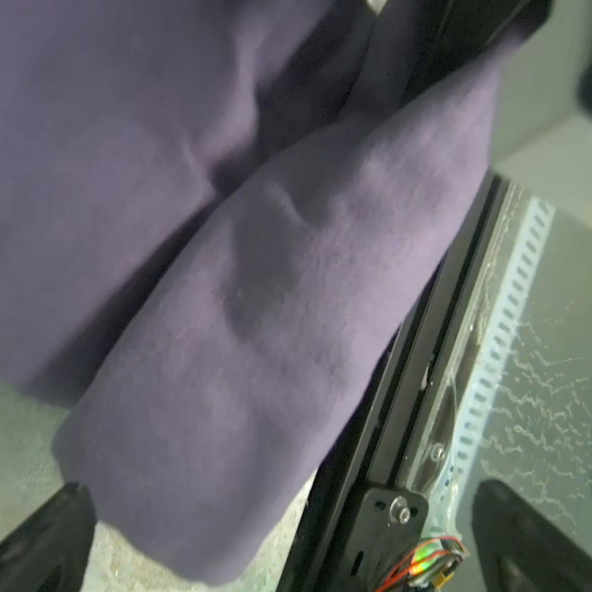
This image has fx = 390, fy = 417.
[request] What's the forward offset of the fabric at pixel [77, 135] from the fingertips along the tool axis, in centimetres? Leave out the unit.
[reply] 8.5
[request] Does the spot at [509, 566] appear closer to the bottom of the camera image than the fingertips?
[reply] yes
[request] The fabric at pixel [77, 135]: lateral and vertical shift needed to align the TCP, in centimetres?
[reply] 7.5 left; 6.6 up
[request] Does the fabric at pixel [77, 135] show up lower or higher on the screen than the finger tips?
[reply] higher
